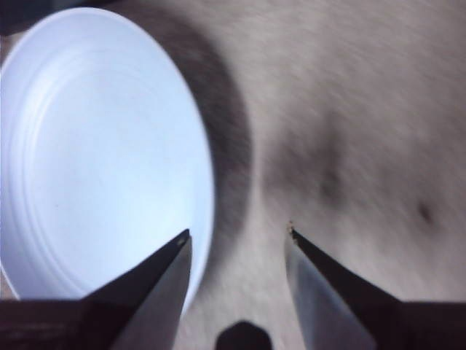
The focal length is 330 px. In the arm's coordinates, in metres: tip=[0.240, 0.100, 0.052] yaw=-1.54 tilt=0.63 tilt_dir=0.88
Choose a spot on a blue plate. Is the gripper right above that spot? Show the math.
Blue plate: pixel (95, 153)
Where the gripper would land: (283, 237)
Offset right in the picture ≈ -0.126 m
Offset up in the picture ≈ 0.044 m
Picture right, in the arm's axes = (cos(yaw), sin(yaw)) = (cos(-1.54), sin(-1.54)) = (0.031, -1.000)
Picture up, in the arm's axes = (-sin(yaw), cos(yaw)) = (1.000, 0.031)
Move = offset right × picture right + offset up × picture up = -0.126 × (0.031, -1.000) + 0.044 × (1.000, 0.031) = (0.040, 0.127) m
Goal = tip + move = (0.240, 0.100) + (0.040, 0.127) = (0.280, 0.227) m
Length of the move = √(0.040² + 0.127²) = 0.133 m
Lined up (within 0.02 m)? 0.133 ≥ 0.02, so no
